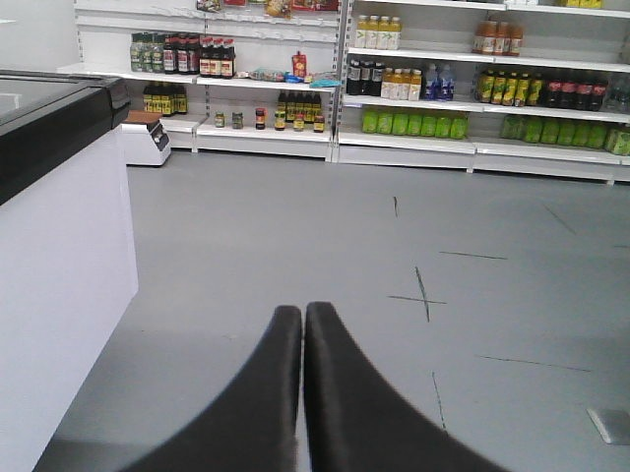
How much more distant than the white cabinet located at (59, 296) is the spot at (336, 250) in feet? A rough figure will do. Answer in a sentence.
It's 4 feet farther away.

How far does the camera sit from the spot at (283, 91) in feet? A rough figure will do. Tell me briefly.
Somewhere near 11 feet.

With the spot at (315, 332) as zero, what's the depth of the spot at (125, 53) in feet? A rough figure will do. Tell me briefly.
About 11 feet further away.

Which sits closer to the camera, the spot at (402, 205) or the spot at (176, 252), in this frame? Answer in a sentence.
It's the spot at (176, 252).

